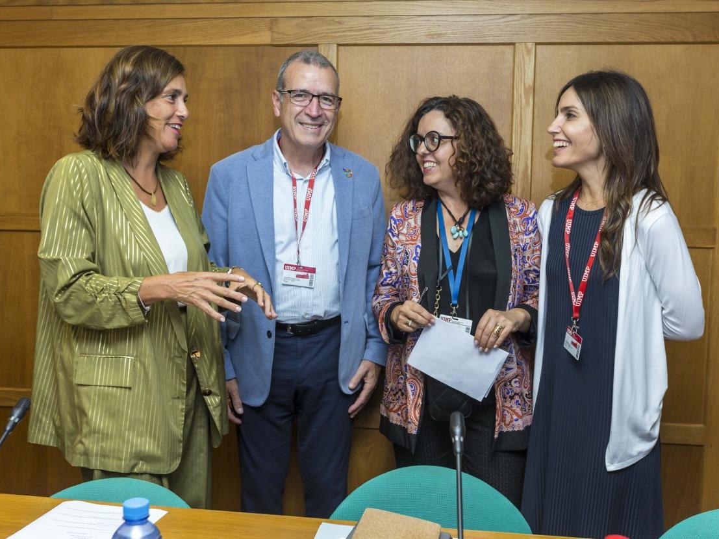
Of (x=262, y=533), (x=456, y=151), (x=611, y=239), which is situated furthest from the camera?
(x=456, y=151)

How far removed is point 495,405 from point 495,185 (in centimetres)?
75

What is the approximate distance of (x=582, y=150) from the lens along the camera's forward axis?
207cm

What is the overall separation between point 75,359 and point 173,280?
420 millimetres

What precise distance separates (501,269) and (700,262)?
41.3 inches

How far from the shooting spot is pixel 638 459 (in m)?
1.98

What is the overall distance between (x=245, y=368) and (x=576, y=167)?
53.0 inches

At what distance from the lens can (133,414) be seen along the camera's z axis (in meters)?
2.01

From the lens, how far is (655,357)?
1.94 metres

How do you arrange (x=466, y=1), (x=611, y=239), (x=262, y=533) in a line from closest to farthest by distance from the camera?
(x=262, y=533) < (x=611, y=239) < (x=466, y=1)

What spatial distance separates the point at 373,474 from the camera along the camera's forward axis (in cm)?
303

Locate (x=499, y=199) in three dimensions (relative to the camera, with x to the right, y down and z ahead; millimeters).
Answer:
(488, -246, 2380)

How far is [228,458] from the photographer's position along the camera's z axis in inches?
121

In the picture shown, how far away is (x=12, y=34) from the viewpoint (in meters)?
2.98

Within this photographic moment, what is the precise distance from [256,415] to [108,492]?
3.12 feet

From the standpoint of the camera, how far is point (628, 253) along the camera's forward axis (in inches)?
76.7

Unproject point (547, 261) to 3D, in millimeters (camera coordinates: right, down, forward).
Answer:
(604, -26, 2184)

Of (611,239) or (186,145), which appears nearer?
(611,239)

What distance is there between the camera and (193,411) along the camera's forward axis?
86.9 inches

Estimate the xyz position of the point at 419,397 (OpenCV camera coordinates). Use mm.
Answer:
(204, 432, 2303)

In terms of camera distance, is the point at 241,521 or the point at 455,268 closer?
the point at 241,521

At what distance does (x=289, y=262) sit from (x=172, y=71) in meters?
0.76

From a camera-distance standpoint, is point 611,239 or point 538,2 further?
point 538,2
